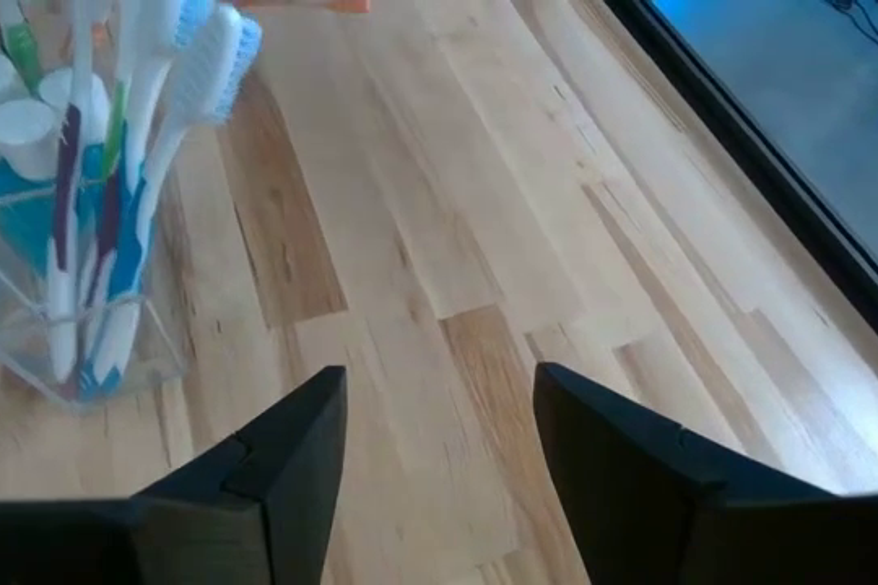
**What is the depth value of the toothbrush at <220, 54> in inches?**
Roughly 5.0 inches

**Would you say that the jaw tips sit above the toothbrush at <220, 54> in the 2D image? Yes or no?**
No

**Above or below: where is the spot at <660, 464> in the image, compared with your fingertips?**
Below

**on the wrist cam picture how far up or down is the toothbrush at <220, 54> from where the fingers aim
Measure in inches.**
2.6 inches up

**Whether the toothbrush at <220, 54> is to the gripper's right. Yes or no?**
No

